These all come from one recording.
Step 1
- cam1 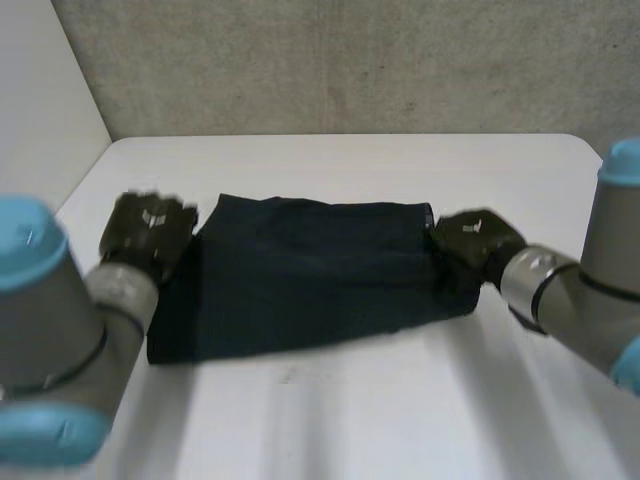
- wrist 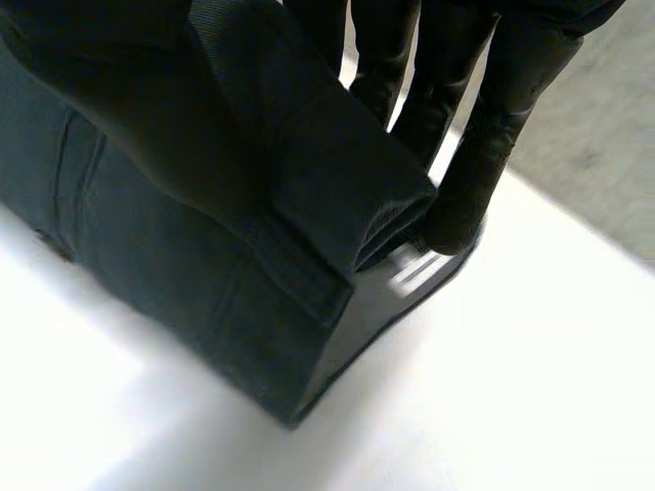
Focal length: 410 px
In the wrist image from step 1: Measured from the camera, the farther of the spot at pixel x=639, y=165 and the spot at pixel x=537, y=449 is the spot at pixel x=639, y=165.
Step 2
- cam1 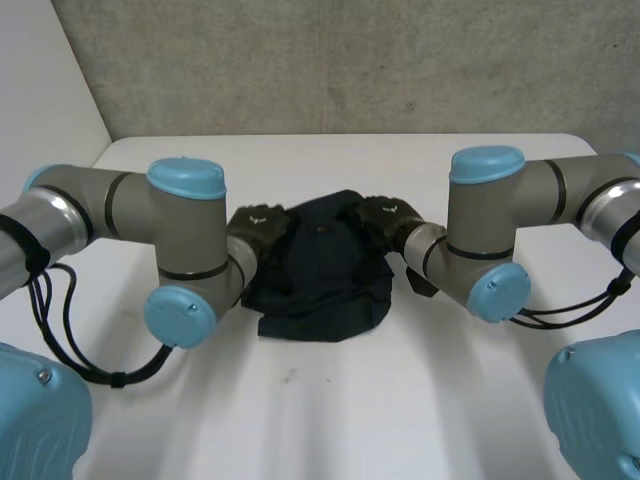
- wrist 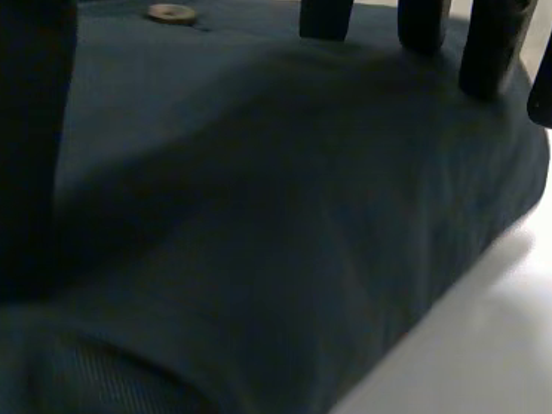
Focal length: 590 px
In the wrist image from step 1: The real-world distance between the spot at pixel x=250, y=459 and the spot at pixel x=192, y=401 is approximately 3.5 cm.
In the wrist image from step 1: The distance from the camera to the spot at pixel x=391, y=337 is 24.9 cm.
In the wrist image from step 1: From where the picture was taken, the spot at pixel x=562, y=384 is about 28.5 cm away.
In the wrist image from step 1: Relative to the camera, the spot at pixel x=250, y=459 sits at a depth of 16.9 cm.
